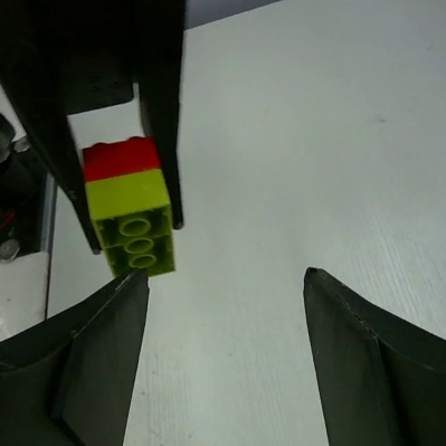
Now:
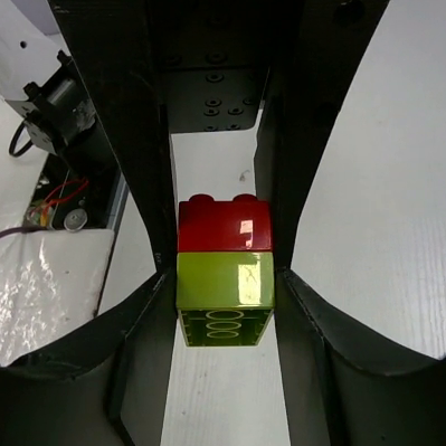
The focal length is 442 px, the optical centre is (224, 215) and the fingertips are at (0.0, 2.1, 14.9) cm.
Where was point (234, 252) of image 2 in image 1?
[130, 173]
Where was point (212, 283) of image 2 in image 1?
[117, 198]
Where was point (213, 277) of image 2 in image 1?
[117, 194]
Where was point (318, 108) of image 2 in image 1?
[165, 52]
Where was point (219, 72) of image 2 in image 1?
[93, 48]
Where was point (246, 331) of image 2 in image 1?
[161, 252]
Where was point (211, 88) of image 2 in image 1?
[91, 65]
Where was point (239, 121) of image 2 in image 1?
[121, 93]
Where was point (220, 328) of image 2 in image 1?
[138, 250]
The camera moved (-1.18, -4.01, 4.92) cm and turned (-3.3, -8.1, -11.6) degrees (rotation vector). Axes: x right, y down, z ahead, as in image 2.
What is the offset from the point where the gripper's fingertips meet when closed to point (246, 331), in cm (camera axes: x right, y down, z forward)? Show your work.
In image 1: (161, 252)
Lens distortion: small
Without the rotation = (161, 252) rotated by (3.3, 8.1, 11.6) degrees = (220, 219)
Shift in y = 219 − 331 = -112 px
Pixels from centre = 219 − 215 = 4 px
Depth = (focal length × move down − pixels from centre × move ahead) / shift = (442 × (-4.01) − 4 × 4.92) / (-112) = (-1772.42 − 19.68) / (-112) = -1792.1 / (-112) = 16.0 cm
Right of the camera = (x − centre x) × depth / focal length = (246 − 224) × 16.0 / 442 = 0.8 cm
Down from the camera = (y − centre y) × depth / focal length = (331 − 215) × 16.0 / 442 = 4.2 cm
Offset = (right, down, depth) − fingertips = (0.8, 4.2, 16.0) − (0.0, 2.1, 14.9) = (0.8, 2.1, 1.1) cm
Between the fingers? no
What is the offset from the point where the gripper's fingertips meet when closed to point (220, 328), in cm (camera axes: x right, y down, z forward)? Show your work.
In image 1: (138, 250)
Lens distortion: small
Without the rotation = (138, 250) rotated by (3.3, 8.1, 11.6) degrees = (199, 213)
Shift in y = 213 − 328 = -115 px
Pixels from centre = 213 − 215 = -2 px
Depth = (focal length × move down − pixels from centre × move ahead) / shift = (442 × (-4.01) − (-2) × 4.92) / (-115) = (-1772.42 − (-9.84)) / (-115) = -1762.58 / (-115) = 15.3 cm
Right of the camera = (x − centre x) × depth / focal length = (220 − 224) × 15.3 / 442 = -0.1 cm
Down from the camera = (y − centre y) × depth / focal length = (328 − 215) × 15.3 / 442 = 3.9 cm
Offset = (right, down, depth) − fingertips = (-0.1, 3.9, 15.3) − (0.0, 2.1, 14.9) = (-0.1, 1.8, 0.4) cm
Between the fingers? maybe
